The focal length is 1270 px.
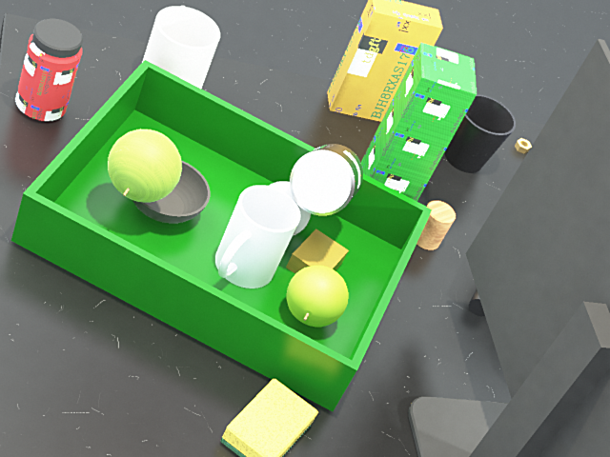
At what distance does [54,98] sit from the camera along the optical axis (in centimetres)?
152.1

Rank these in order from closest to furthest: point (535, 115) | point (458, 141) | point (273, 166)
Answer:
point (273, 166), point (458, 141), point (535, 115)

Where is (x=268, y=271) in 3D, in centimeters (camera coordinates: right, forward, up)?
(-4.2, 145.6, -5.0)

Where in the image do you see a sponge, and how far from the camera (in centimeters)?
(269, 424), 131.0 centimeters

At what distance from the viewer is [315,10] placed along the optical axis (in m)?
3.562

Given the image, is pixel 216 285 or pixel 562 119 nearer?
pixel 562 119

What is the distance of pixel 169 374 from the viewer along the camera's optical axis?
1.345 m

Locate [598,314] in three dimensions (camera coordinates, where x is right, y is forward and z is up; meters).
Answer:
(0.277, 1.202, -0.081)

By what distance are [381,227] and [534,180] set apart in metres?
0.267

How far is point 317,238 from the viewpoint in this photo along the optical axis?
1527mm

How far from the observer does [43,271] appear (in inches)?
54.56

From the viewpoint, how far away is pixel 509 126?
5.701 ft

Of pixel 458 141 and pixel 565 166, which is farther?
pixel 458 141

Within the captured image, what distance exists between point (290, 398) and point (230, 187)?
0.336m

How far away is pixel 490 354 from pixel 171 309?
0.401 metres

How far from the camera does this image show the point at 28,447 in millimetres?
1228

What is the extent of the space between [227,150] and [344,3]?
6.951 feet

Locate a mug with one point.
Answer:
(254, 244)

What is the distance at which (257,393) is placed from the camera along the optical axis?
1367 millimetres
